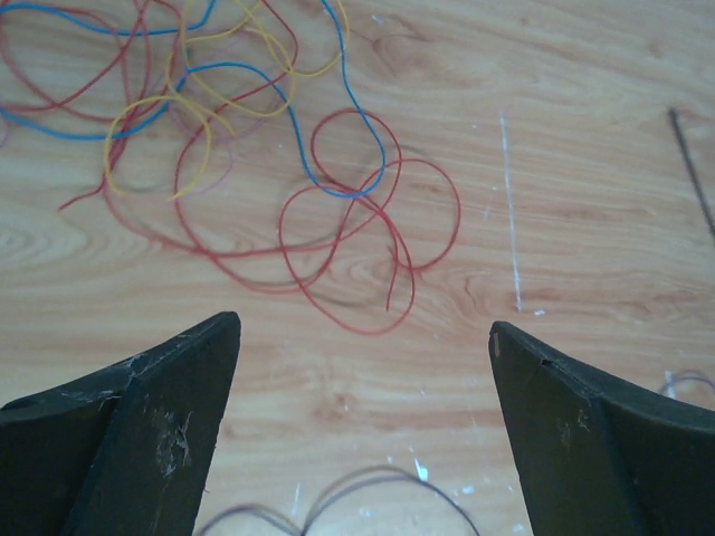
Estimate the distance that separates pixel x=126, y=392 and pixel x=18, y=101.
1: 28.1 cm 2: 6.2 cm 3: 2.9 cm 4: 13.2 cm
1: 28.1 cm
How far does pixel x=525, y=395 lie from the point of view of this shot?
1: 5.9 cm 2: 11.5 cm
2: 11.5 cm
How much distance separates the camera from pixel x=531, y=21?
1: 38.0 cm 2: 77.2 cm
1: 38.0 cm
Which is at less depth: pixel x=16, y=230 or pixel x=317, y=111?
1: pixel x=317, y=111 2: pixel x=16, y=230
2: pixel x=16, y=230
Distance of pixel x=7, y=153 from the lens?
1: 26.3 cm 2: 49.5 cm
1: 26.3 cm
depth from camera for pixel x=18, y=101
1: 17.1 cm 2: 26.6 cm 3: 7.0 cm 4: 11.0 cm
2: 26.6 cm
